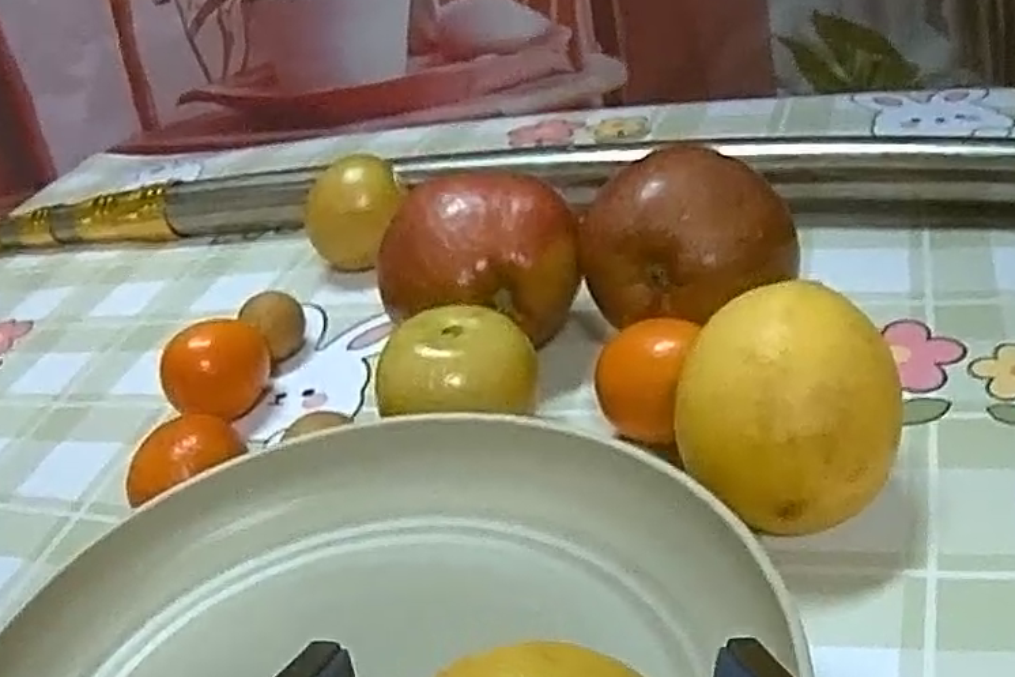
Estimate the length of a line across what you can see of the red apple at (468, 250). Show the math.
Real size ≈ 6.5 cm
Edge pixels: (384, 236), (578, 270)
Size in pixels = √((578 - 384)² + (270 - 236)²) = 197 px
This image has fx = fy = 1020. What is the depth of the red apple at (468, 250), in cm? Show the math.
Depth = focal length · real size / size in pixels = 1020 · 6.5 / 197 = 33.7 cm
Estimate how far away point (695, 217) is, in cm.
28.7
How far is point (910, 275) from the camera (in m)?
0.333
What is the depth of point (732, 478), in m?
0.228
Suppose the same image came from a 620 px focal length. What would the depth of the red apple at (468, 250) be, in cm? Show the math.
Depth = focal length · real size / size in pixels = 620 · 6.5 / 197 = 20.5 cm
